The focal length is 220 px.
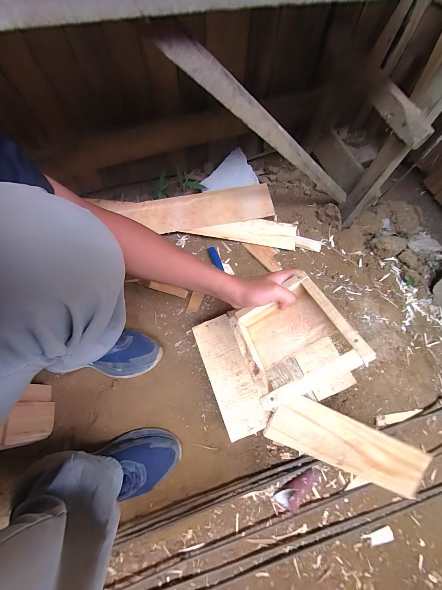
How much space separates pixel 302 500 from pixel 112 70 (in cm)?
113.1

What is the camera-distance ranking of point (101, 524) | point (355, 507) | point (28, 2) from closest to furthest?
point (28, 2)
point (101, 524)
point (355, 507)

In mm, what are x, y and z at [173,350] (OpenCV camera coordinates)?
(-121, 143, 559)

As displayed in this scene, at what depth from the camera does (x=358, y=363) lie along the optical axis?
10.57 inches

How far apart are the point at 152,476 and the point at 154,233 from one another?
1.539 feet

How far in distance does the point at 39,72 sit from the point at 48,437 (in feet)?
2.816

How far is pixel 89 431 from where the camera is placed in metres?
0.479

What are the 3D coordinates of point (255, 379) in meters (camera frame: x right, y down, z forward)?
(0.050, 0.120, 0.312)

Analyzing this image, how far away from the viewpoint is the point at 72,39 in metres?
0.502

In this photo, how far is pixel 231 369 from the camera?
0.449m

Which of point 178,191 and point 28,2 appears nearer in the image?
point 28,2

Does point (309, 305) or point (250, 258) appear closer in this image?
point (309, 305)

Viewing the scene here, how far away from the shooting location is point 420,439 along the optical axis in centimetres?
53.6

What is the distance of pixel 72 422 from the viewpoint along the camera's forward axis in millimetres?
482

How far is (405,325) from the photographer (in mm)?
607

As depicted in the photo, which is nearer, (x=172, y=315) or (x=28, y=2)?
(x=28, y=2)

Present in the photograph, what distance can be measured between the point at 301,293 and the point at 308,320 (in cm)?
4.7

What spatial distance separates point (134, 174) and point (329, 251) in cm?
80.1

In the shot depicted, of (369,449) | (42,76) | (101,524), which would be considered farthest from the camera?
(42,76)

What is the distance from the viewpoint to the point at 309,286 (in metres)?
0.330

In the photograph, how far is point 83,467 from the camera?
1.128 ft

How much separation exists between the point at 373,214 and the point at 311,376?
763mm

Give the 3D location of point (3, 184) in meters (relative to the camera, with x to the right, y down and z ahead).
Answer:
(-0.160, -0.081, 0.161)
